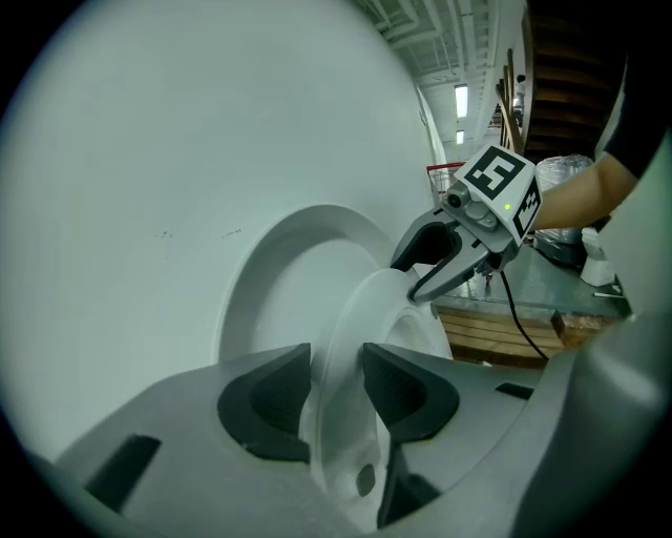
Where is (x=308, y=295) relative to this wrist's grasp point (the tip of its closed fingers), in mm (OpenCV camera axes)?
(-36, -24, 43)

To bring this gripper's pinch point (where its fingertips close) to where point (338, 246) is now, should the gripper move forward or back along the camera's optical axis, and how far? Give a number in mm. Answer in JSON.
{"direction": "forward", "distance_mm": 80}

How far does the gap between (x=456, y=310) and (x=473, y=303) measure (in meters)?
0.131

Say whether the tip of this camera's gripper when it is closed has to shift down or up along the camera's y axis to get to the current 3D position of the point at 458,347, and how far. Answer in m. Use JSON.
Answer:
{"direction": "down", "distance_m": 0.417}

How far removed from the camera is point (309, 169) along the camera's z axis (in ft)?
0.576

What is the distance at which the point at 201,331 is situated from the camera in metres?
0.080

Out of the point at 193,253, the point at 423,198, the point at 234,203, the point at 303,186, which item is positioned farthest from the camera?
the point at 423,198

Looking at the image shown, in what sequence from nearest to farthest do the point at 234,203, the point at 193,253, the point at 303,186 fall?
the point at 193,253, the point at 234,203, the point at 303,186

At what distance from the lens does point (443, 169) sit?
0.942 m

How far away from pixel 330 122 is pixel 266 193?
0.190 meters

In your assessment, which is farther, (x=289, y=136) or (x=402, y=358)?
(x=289, y=136)

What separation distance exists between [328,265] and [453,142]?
18.621 feet

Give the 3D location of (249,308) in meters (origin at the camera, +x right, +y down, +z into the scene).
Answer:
(-0.064, 0.031, 0.106)

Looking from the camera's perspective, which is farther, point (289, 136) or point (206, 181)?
point (289, 136)

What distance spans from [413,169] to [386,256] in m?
0.639

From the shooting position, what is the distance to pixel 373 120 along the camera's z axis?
0.341 m

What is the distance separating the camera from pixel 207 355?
0.265 ft

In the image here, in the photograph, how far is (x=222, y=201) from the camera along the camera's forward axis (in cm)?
10.5

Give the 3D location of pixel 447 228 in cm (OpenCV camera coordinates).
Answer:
(13.9, -4.7, 17.3)

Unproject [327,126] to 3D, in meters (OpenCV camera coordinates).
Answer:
(-0.015, -0.218, 0.201)

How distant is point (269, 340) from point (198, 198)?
124mm

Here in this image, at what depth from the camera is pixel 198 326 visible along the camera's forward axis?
8.0 cm

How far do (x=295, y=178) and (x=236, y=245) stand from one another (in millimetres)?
101

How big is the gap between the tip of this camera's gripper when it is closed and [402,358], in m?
0.052

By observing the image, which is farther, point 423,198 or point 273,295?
point 423,198

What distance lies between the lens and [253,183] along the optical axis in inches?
4.88

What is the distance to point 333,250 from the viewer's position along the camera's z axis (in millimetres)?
183
